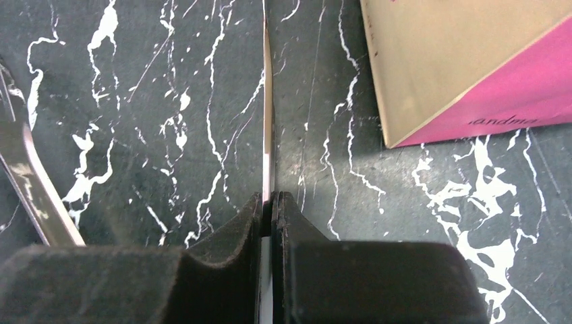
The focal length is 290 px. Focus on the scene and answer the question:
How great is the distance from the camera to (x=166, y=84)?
0.165 m

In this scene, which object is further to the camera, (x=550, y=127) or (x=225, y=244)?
(x=550, y=127)

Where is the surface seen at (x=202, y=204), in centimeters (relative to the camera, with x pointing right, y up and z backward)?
(-4.5, -2.1, -15.6)

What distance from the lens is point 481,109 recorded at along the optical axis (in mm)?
89

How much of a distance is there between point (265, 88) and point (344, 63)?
4.5 centimetres

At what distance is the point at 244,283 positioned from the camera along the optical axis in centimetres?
8.6

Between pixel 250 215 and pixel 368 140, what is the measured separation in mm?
78

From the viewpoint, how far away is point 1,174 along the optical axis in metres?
0.164

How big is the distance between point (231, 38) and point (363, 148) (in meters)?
0.096

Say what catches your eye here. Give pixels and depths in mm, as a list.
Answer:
- bag [459, 67]: 68 mm

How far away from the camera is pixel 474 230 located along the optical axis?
0.146m

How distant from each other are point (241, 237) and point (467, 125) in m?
0.096

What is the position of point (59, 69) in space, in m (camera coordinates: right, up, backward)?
(-0.134, 0.056, -0.170)

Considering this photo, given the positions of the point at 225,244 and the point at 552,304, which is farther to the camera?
the point at 552,304

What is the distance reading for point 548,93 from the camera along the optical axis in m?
0.082

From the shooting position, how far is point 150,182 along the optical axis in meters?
0.159

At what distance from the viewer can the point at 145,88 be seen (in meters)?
0.166
